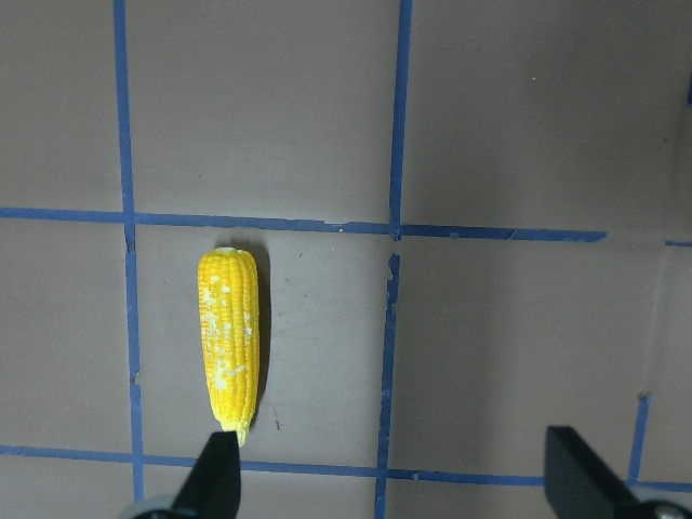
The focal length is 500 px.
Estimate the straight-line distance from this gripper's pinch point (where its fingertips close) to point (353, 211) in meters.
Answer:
0.30

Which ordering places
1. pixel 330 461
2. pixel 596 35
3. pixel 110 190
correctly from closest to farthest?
pixel 596 35 < pixel 110 190 < pixel 330 461

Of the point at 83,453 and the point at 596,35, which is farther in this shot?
the point at 83,453

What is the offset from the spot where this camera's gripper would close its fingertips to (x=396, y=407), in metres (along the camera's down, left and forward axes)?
(0.080, -0.032, 0.314)

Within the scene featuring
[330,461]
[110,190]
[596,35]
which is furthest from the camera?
[330,461]

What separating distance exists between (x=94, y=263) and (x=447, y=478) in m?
0.39

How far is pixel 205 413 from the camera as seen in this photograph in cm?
48.3

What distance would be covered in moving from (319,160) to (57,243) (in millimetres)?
251

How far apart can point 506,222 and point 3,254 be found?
0.46 meters

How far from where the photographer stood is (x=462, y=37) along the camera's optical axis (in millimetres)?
411

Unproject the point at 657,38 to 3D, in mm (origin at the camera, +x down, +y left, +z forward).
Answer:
(-182, -251, 406)

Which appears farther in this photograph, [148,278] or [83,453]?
[83,453]

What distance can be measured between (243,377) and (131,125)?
0.24 metres

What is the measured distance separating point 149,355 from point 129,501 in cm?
15.9

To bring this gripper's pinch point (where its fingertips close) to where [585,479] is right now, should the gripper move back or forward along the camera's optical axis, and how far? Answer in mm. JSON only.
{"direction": "back", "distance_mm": 41}

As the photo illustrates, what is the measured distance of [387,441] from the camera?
0.48 meters

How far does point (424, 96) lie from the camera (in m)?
0.42

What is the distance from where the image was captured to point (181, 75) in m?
0.42

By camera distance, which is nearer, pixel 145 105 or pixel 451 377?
pixel 145 105

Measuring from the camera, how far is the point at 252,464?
49.1 cm

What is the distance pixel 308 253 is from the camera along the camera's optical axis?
17.73 inches

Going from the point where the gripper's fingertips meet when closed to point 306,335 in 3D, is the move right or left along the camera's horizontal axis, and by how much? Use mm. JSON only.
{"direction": "left", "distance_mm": 52}

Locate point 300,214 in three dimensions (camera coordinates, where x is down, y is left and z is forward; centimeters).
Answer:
(-4.2, 4.3, 44.4)

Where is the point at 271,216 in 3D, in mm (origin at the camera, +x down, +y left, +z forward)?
(-40, 68, 445)

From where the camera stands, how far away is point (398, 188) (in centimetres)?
43.6

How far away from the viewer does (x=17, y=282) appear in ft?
1.52

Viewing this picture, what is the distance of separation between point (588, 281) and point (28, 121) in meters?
0.51
